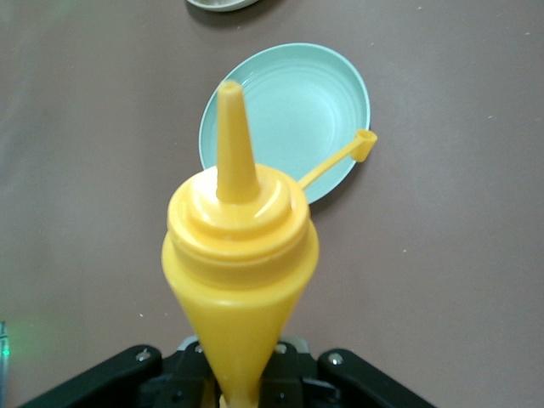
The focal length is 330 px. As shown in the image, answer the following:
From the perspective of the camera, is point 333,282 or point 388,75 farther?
point 388,75

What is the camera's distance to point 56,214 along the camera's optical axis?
0.496 m

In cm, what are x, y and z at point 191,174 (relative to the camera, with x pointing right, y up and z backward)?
(-10.6, 3.9, -42.2)

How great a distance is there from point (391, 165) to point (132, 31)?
1.518 ft

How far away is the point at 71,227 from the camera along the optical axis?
0.478 m

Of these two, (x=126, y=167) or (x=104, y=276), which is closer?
(x=104, y=276)

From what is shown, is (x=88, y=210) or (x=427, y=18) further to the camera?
(x=88, y=210)

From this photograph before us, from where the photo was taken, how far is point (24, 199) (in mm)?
530

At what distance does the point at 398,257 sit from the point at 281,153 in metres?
0.167

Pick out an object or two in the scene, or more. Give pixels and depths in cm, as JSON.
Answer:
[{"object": "bottle", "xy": [240, 246], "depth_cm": 7.9}, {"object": "mint-green plate", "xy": [289, 110], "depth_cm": 38.4}]

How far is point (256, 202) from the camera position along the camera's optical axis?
8.3 centimetres

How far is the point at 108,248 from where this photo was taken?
0.445 metres

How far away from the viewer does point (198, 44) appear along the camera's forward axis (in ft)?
1.530

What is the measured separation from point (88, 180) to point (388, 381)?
1.654 ft

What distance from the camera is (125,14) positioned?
1.772 feet

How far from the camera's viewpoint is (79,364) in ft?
1.383

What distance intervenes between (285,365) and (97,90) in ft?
1.830

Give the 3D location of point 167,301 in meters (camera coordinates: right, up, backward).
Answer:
(-0.127, -0.115, -0.394)
